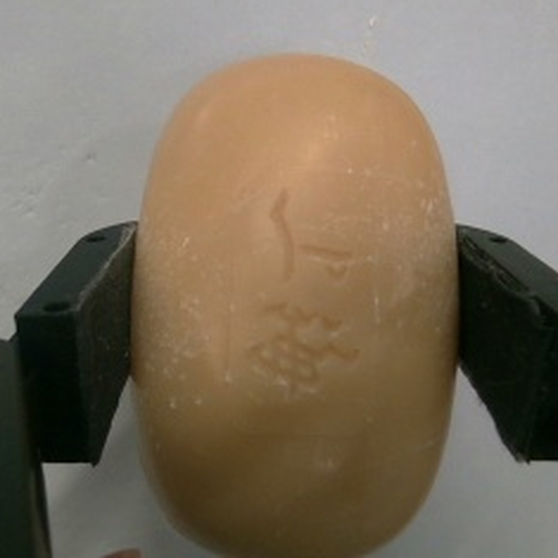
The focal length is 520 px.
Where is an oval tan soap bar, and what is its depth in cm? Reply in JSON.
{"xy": [295, 276], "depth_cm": 8.1}
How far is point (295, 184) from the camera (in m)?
0.084
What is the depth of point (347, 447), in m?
0.082
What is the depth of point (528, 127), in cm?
14.0
